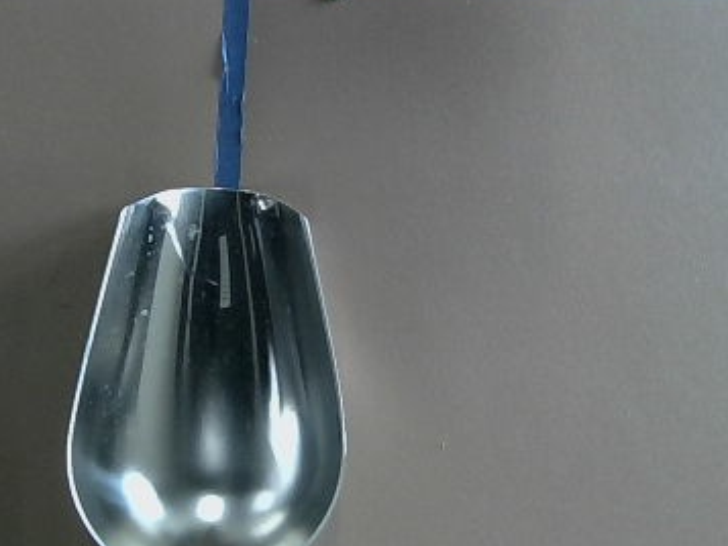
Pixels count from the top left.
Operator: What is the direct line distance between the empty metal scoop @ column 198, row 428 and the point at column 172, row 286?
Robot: Estimated: 5.4 cm.
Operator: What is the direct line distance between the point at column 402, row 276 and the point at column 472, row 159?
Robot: Estimated: 5.4 cm.
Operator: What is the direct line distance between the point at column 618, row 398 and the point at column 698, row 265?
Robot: Estimated: 6.1 cm.
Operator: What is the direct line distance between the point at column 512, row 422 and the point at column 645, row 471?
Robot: Estimated: 5.6 cm.
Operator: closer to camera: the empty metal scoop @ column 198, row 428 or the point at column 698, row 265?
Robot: I'd say the empty metal scoop @ column 198, row 428.
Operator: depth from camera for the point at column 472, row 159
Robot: Maybe 38.3 cm.
